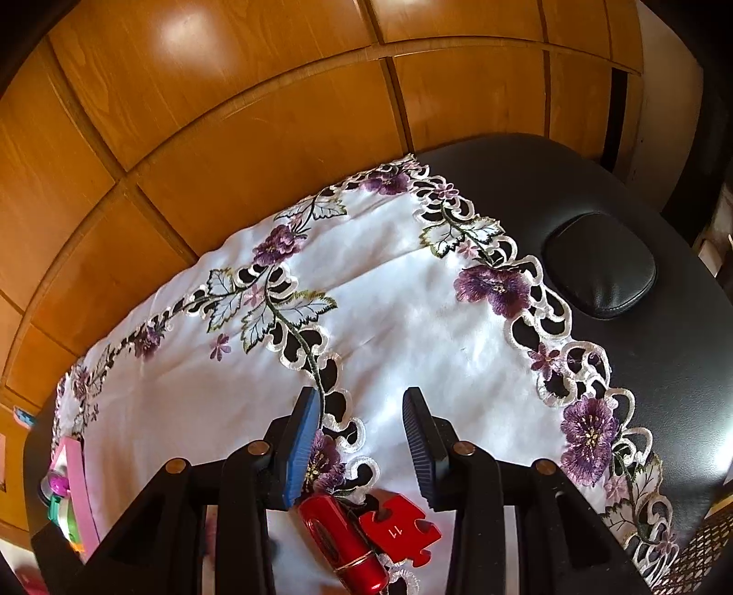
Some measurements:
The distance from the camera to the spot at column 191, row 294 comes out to 29.4 centimeters.
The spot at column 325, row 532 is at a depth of 12.4 centimeters.
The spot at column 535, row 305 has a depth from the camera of 18.6 centimeters.
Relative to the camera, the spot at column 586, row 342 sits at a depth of 15.8 centimeters.
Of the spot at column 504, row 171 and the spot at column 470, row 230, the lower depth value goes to the spot at column 470, row 230.
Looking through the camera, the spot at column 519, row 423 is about 14.8 centimeters away.
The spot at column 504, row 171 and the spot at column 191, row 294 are 41.0 centimeters apart.
